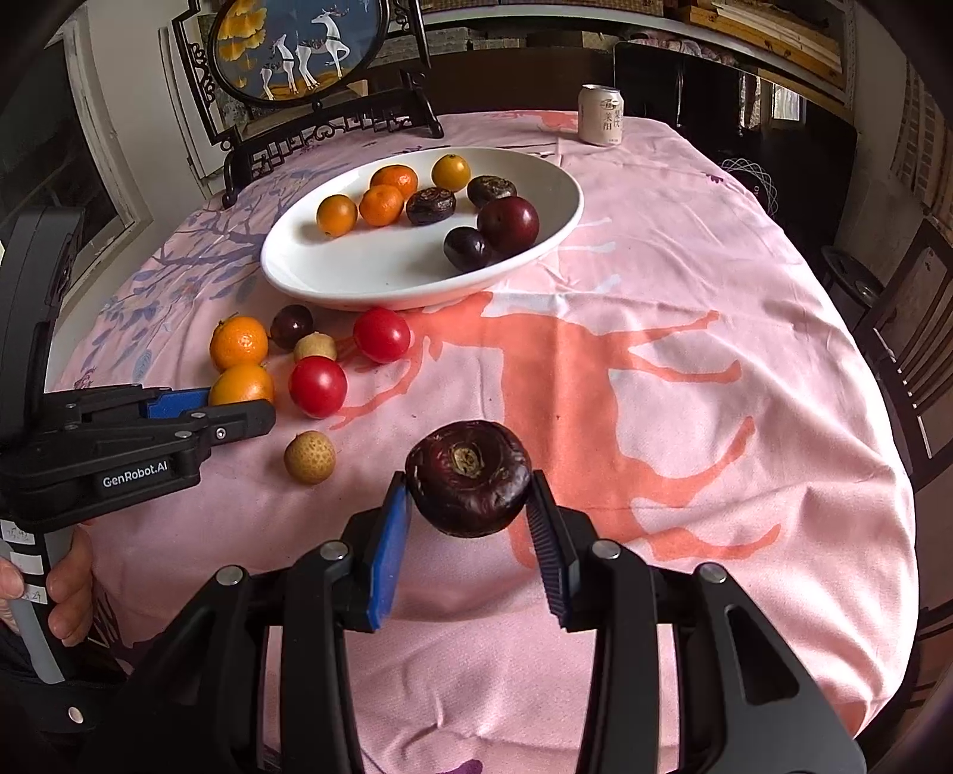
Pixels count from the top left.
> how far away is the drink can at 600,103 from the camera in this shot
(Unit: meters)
0.355
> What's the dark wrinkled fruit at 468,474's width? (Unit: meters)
0.038
